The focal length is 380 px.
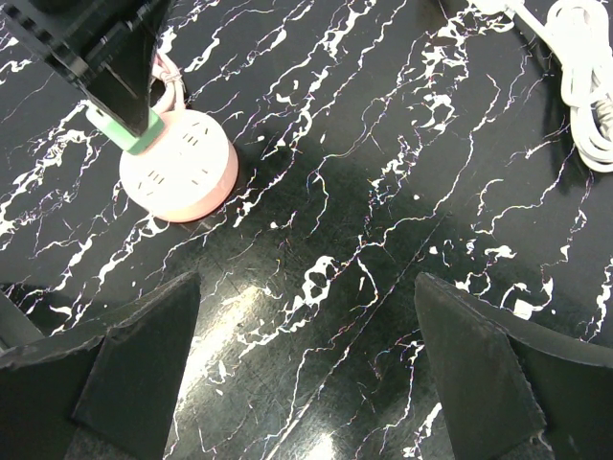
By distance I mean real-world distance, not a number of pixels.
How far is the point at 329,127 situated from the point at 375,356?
20.8 cm

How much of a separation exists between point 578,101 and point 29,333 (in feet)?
1.668

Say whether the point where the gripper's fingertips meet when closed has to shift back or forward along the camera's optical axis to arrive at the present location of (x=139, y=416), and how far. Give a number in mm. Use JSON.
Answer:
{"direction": "back", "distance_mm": 52}

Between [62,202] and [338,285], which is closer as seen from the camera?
[338,285]

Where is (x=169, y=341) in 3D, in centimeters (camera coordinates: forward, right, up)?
(11.8, -4.5, -3.4)

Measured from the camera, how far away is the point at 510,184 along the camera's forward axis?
1.046 feet

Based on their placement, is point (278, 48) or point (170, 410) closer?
point (170, 410)

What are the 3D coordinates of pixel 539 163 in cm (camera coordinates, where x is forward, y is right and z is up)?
(32.2, 19.9, 6.1)

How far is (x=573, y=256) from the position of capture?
29.5 cm

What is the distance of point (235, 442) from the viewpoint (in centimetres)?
27.9

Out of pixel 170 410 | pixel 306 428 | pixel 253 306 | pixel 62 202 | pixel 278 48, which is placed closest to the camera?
pixel 170 410

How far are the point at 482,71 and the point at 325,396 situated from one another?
0.327 metres

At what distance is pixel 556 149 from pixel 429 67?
139 mm

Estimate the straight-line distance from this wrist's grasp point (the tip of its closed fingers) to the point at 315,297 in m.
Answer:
0.161

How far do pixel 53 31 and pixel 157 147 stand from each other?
4.84 inches

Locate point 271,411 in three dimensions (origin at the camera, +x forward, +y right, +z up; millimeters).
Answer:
(283, -29, -135)

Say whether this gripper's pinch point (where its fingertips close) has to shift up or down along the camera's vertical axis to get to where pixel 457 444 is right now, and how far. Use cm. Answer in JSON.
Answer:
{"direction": "down", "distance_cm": 4.2}

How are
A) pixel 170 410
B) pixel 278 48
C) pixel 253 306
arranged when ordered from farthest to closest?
pixel 278 48
pixel 253 306
pixel 170 410

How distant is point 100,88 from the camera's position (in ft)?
0.820

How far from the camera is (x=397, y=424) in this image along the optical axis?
27.2cm

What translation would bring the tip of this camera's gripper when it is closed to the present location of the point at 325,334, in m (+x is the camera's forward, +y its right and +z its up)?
(0.148, 0.014, -0.060)

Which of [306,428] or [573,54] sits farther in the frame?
[573,54]

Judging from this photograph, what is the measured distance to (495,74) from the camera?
354 millimetres

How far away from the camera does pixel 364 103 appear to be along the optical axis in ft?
1.181

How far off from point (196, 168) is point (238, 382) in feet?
0.591

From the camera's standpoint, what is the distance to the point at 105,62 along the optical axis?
234 millimetres

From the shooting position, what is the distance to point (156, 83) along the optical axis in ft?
1.292
